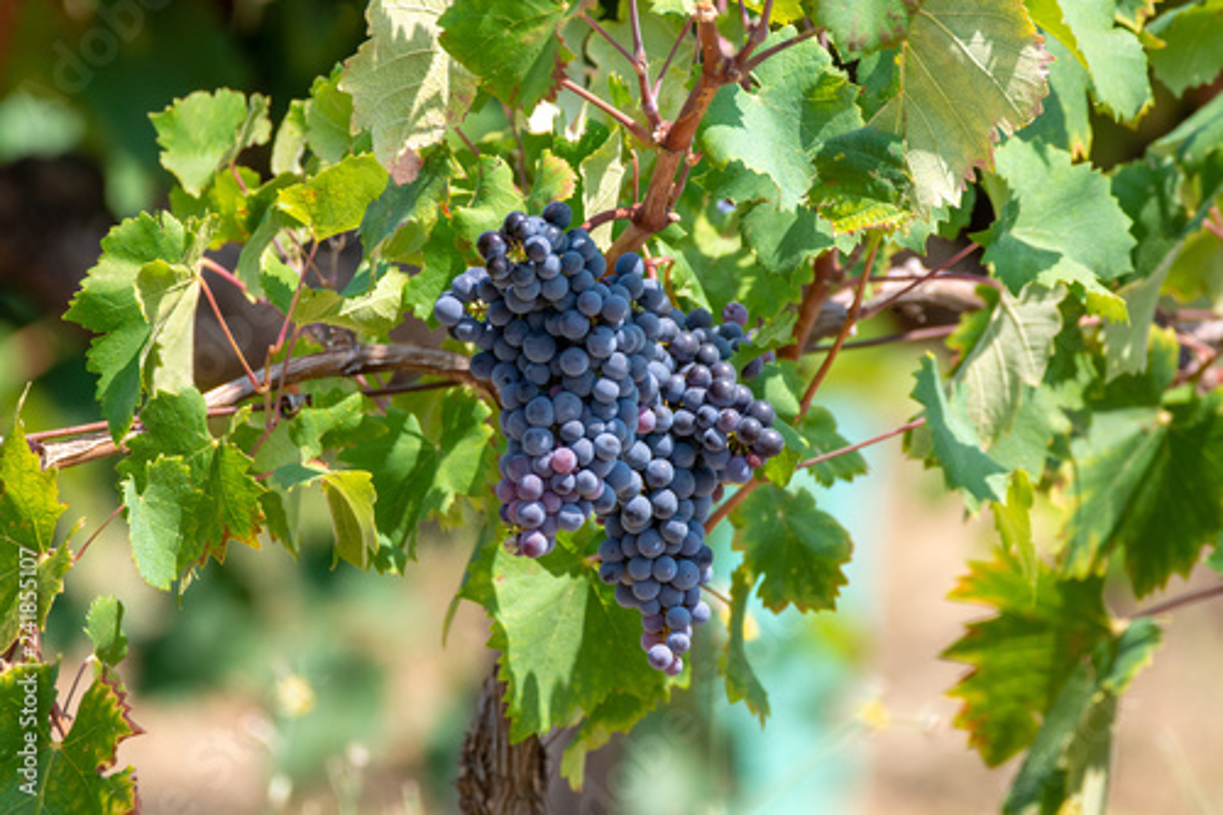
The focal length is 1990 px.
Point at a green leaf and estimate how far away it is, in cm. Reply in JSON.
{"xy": [125, 309], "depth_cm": 82.8}
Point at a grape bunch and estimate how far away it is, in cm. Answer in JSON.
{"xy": [610, 412], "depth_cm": 78.3}
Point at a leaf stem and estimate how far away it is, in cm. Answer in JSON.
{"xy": [842, 331], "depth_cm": 92.4}
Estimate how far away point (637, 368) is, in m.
0.794
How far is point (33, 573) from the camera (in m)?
0.814
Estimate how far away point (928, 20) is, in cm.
77.8
